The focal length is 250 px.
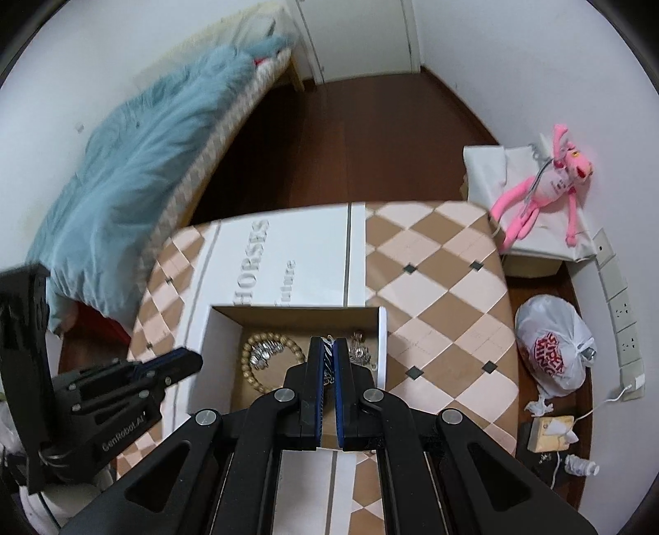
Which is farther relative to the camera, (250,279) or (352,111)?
(352,111)

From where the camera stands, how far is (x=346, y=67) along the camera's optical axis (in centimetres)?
159.5

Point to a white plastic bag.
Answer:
(554,354)

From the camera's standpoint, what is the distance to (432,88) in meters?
1.358

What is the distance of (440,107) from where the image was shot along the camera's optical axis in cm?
120.4

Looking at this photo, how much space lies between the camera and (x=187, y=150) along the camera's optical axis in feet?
1.759

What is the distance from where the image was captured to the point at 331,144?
1193mm

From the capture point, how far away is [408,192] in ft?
3.052

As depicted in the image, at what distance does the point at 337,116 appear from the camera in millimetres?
1338

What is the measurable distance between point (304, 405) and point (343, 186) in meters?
1.048

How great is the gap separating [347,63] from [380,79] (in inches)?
12.93

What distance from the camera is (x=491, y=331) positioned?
0.231m

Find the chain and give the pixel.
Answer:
(328, 350)

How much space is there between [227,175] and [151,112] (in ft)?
2.609

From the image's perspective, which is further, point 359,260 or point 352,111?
point 352,111

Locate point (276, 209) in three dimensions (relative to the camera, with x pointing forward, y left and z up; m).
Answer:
(1.045, 0.217, 0.301)

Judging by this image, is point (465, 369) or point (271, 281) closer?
point (465, 369)

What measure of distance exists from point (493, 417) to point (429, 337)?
0.117 metres

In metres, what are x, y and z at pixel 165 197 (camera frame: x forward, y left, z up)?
(0.501, 0.390, 0.200)
